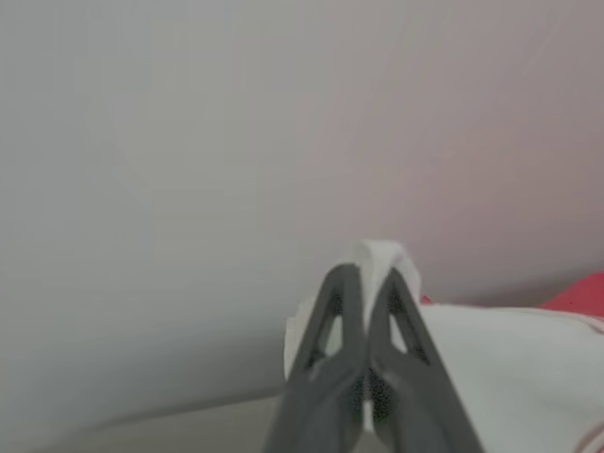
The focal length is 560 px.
Distance from camera to the spot at <361, 46>: does it exceed 60 centimetres? (yes/no)
No.

What's the depth to the spot at <557, 257>? Reply in plain English.
About 43.9 centimetres from the camera.

am i right that the spot at <410, 151> is further from camera than the spot at <570, 8>
(yes/no)
Yes.

I'd like the distance from the camera to the spot at <5, 29>. Reply in plain English.
Depth: 30.5 centimetres.

Would the spot at <55, 126> be more than 80 centimetres from the camera in this shot? (yes/no)
No.

What depth does the camera see the spot at <34, 204> at? Reply in plain English.
Looks like 39.3 centimetres.

The spot at <570, 8> and the spot at <55, 126>: distance? Reply in plain English.
Approximately 30.9 centimetres.

